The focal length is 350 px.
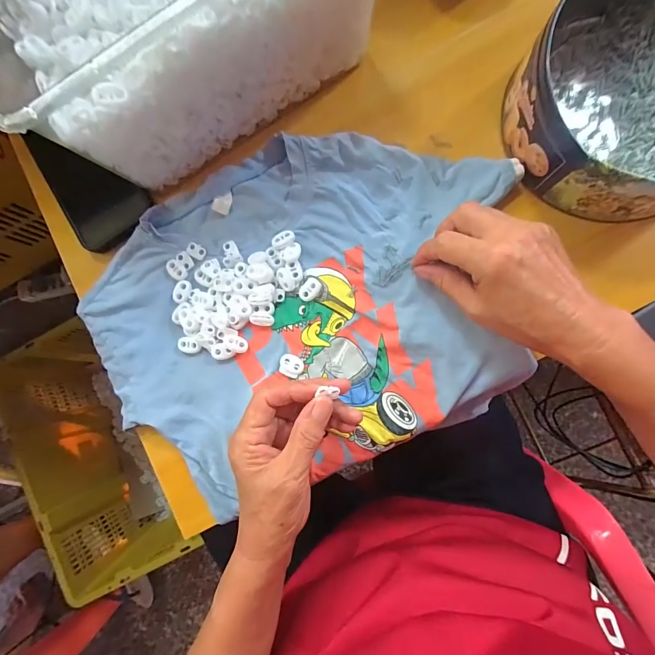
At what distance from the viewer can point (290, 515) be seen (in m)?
0.246

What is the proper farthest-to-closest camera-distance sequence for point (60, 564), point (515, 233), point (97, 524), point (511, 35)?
point (97, 524), point (60, 564), point (511, 35), point (515, 233)

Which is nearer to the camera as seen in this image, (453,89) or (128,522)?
(453,89)

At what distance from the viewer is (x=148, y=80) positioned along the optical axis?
229 millimetres

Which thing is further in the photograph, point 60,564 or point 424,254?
point 60,564

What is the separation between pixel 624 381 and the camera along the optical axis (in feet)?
0.734

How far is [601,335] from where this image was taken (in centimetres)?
22.6

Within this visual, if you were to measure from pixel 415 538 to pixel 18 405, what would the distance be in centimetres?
78.5

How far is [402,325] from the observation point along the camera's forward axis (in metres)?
0.309

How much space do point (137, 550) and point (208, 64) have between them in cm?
89.9

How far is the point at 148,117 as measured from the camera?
10.02 inches

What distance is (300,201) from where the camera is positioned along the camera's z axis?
328mm

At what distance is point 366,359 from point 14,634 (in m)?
1.186

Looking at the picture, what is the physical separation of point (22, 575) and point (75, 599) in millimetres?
468

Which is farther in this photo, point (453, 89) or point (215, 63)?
point (453, 89)

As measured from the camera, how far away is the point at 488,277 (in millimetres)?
239

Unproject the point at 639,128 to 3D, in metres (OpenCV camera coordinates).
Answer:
(0.268, -0.171, 0.298)

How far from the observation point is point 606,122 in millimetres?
307

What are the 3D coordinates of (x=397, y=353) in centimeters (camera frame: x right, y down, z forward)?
(6.2, 2.4, 30.9)

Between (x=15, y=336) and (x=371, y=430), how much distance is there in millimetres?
1237

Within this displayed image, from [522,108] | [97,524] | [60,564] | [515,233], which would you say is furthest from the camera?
[97,524]

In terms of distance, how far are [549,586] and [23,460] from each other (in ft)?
2.681

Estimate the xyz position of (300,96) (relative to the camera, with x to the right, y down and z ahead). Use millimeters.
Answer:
(-26, -220, 331)
